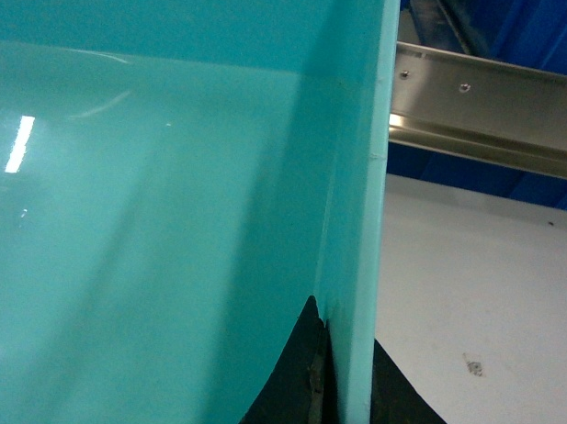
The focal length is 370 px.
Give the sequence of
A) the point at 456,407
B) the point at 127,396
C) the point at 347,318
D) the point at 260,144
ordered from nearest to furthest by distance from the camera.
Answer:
the point at 347,318 → the point at 127,396 → the point at 260,144 → the point at 456,407

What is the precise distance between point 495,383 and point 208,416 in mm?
288

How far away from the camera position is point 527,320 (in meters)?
0.359

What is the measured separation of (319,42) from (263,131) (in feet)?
0.170

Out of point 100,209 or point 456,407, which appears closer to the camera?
point 100,209

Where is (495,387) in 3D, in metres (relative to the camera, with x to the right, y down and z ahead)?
(0.189, 0.157, 0.318)

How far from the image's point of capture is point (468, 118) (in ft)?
1.137

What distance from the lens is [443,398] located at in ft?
1.011

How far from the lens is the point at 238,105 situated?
0.199 m

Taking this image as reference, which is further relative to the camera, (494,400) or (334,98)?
(494,400)

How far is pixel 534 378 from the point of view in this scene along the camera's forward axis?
0.323 m

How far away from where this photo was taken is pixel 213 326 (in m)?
0.163

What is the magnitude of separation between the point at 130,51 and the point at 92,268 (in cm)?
12.2

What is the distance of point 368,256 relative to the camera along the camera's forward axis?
0.076 meters

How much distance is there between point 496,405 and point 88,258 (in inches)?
13.37

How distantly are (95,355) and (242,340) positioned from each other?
0.211ft

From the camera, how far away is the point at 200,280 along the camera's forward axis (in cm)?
17.1

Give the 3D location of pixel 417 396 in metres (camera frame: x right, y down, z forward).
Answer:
(0.025, 0.034, 0.066)

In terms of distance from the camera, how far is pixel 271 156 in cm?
19.0

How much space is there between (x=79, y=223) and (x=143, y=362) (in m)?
0.075

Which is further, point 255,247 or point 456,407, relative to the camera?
point 456,407

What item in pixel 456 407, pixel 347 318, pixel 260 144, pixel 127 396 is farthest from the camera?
pixel 456 407

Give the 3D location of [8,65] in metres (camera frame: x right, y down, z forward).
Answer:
(-0.152, -0.081, 0.210)
